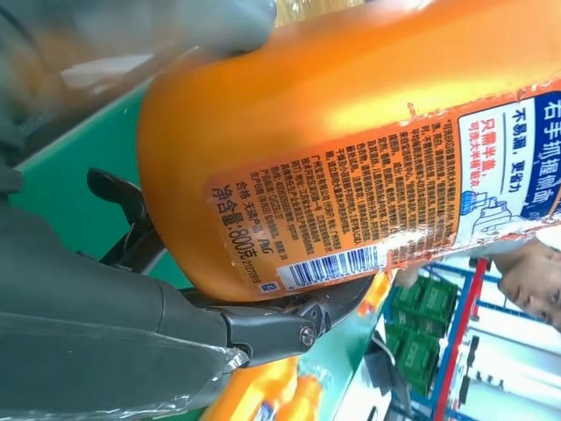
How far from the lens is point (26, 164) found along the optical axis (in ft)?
0.755

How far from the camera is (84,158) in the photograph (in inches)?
10.22

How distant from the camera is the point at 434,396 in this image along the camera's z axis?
2364 millimetres

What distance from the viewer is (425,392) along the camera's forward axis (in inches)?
93.95

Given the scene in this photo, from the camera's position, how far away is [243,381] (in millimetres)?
417

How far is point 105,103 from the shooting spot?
0.269 metres

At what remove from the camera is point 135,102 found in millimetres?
285

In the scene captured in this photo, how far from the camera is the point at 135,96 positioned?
0.284 m
